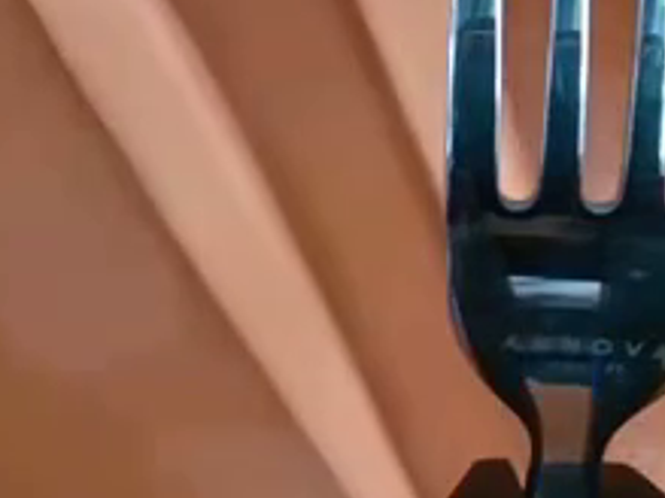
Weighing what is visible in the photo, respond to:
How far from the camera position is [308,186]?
169 millimetres

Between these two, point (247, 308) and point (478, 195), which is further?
point (247, 308)

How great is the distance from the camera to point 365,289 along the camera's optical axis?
16.9 cm

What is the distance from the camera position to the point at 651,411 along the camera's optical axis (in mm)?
169

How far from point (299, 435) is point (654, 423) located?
0.063m

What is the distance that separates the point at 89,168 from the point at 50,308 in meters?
0.025

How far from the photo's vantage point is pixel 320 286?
6.66 inches

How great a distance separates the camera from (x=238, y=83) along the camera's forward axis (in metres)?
0.169

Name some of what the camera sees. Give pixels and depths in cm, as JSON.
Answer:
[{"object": "silver fork", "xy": [599, 274], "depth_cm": 9.6}]

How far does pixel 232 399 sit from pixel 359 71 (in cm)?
6.0

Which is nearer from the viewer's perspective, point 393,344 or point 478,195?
point 478,195

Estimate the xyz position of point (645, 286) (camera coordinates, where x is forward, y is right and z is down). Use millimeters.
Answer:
(95, 31, 4)

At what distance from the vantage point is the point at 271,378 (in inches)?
6.65

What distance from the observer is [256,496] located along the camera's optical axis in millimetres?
174

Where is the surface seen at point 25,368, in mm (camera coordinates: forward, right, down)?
(176, -52, 21)

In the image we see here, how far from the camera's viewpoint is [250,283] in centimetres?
16.8

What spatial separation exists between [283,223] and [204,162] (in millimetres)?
16

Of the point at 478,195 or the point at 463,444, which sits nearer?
the point at 478,195
